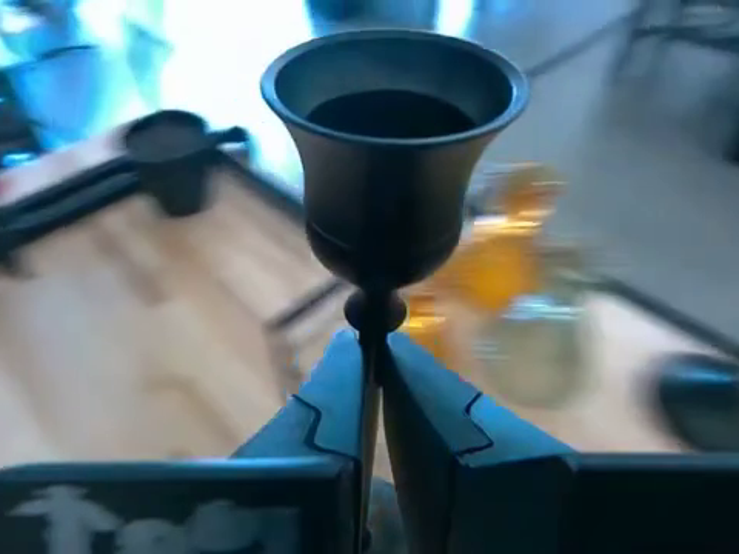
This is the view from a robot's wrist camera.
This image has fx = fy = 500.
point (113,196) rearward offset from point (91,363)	169 millimetres
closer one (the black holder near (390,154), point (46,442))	the black holder near (390,154)
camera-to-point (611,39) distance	3144 millimetres
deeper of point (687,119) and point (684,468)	point (687,119)
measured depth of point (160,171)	563 millimetres
